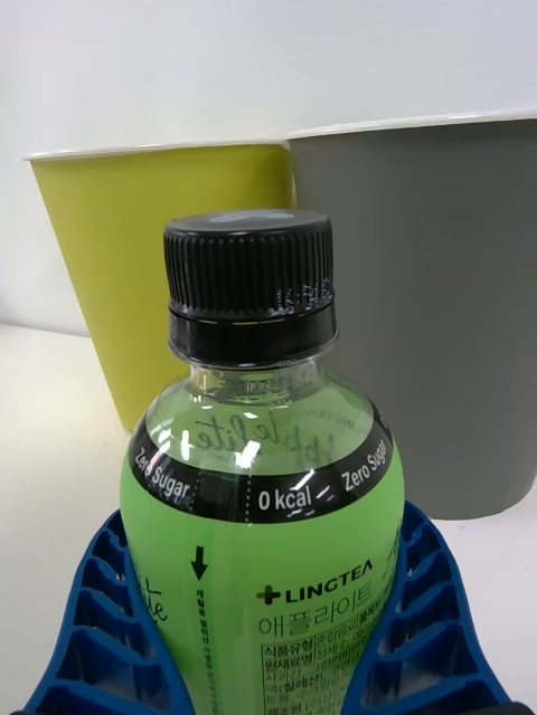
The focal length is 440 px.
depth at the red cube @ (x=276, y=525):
not in this picture
